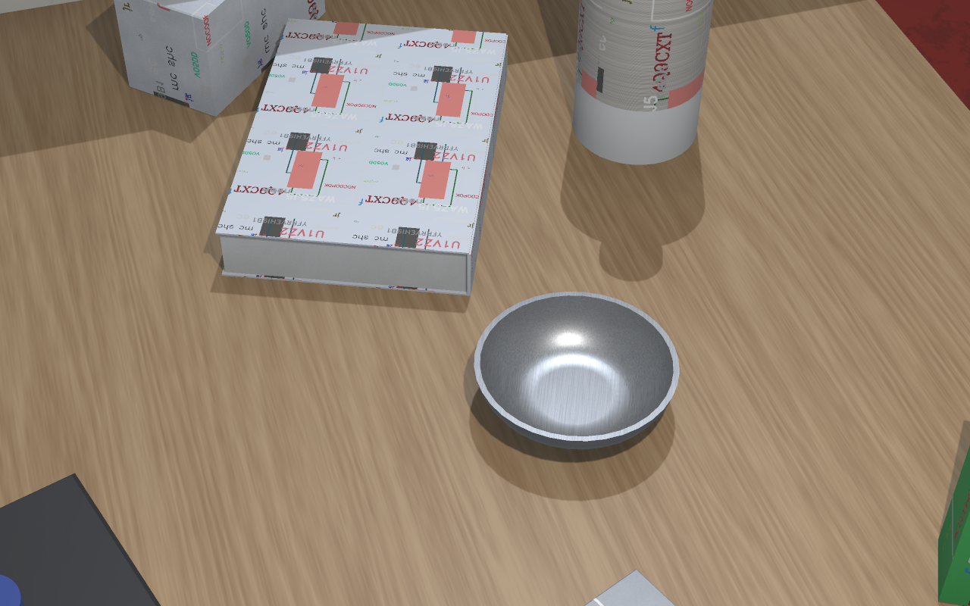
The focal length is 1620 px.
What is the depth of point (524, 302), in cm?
84.0
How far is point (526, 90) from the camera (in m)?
1.016
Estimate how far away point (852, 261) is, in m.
0.906
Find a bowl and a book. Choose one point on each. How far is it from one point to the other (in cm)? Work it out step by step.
Bowl: at (576, 370), depth ≈ 84.0 cm
Book: at (368, 158), depth ≈ 91.7 cm
Difference across the image ≈ 16.3 cm
Depth difference = 91.7 - 84.0 = 7.7 cm
Total distance = √(difference across the image² + depth difference²) = √(16.3² + 7.7²) = 18.0 cm
